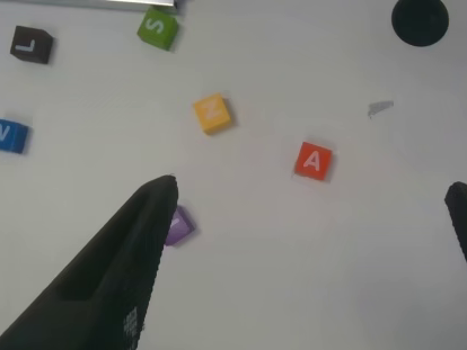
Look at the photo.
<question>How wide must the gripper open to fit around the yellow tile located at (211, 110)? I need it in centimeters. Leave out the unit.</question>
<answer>2.9</answer>
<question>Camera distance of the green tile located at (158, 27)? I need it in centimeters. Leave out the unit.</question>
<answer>35.6</answer>
